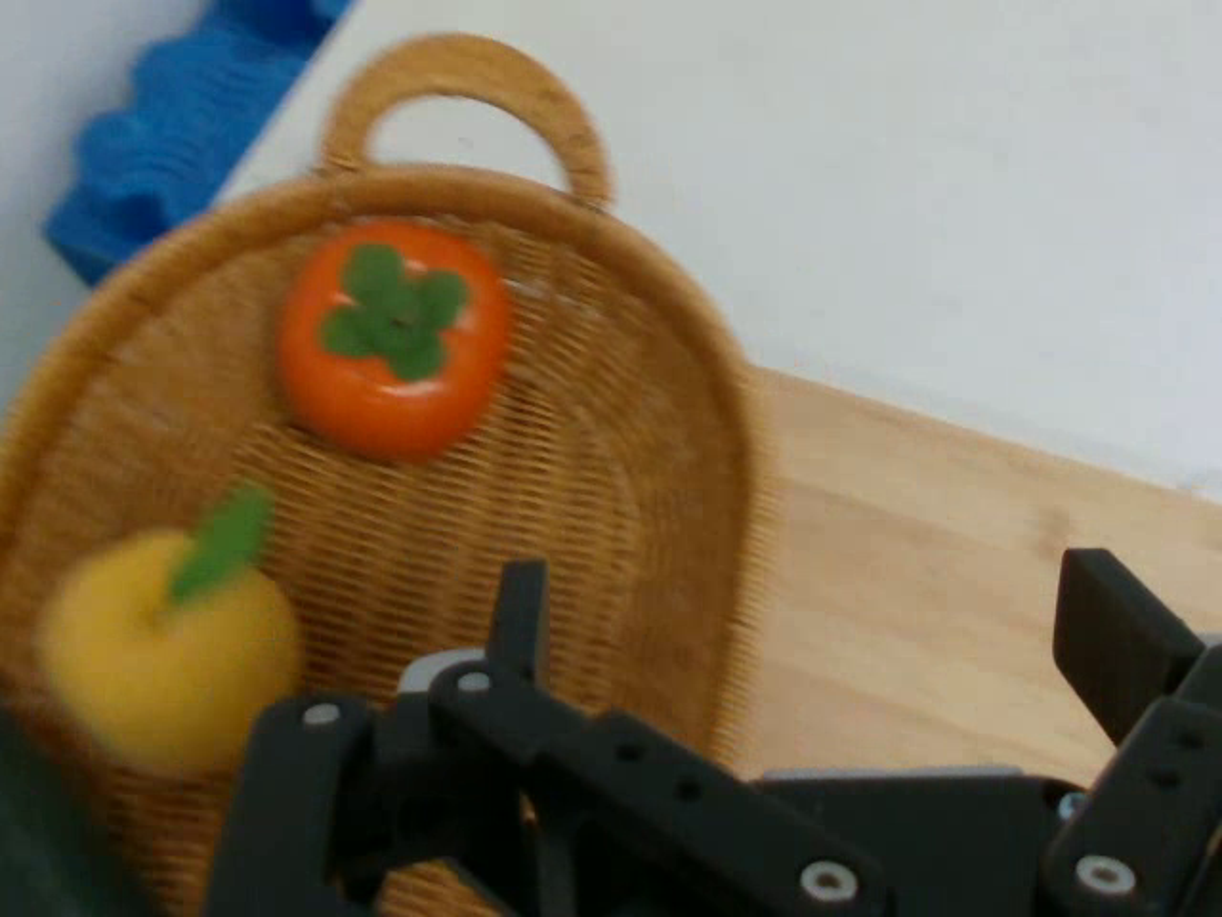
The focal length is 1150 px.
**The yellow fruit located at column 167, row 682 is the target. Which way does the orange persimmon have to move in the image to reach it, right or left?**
left

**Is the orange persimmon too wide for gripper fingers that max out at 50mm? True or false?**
True.

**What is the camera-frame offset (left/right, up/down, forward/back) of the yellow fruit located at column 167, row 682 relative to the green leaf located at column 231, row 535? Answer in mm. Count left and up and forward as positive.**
(10, -43, -28)

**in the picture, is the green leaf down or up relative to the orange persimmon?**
down

